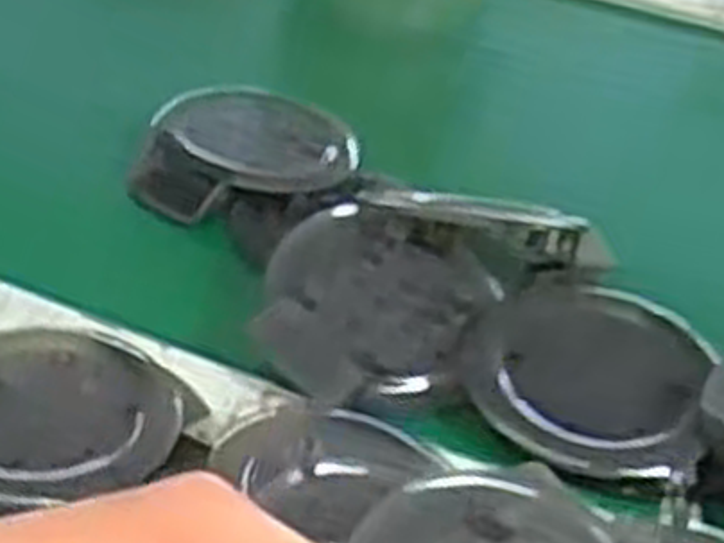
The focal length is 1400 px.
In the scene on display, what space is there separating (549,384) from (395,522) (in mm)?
151

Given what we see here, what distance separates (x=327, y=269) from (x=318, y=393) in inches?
2.46

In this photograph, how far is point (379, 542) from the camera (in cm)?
37.0

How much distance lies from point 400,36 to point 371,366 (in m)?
0.533

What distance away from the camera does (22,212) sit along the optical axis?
3.638 ft

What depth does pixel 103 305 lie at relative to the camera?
44.20 inches

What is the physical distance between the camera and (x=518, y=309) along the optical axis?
53.3 cm

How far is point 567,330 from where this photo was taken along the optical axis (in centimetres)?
52.6

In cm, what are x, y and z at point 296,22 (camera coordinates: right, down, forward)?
(-4.7, -17.6, 100.1)

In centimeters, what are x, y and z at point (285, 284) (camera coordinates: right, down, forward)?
(-2.8, 0.5, 51.8)

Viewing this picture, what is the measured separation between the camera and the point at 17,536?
20.0 cm

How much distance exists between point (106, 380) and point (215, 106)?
207mm

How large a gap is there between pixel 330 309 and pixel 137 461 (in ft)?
0.376

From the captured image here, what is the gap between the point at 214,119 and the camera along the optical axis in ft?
2.081

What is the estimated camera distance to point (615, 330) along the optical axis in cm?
52.7

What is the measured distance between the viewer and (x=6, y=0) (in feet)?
3.439

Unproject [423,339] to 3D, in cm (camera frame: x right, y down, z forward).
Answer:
(2.2, 2.5, 52.7)
